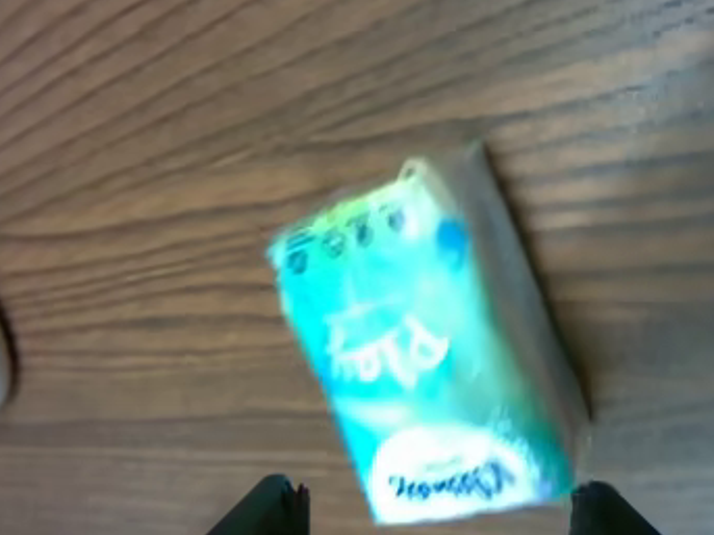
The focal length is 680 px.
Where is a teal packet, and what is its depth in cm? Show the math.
Location: (411, 302)
Opposite edges: (367, 191), (497, 511)
Apparent span = sqrt((497 - 367)^2 + (511 - 191)^2) = 345 px
Physical span: about 6.7 cm
Distance = focal length * physical span / apparent span = 680 * 6.7 / 345 = 13.2 cm
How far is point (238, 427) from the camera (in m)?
0.21
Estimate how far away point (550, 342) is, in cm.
14.7
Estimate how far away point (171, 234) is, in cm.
19.5
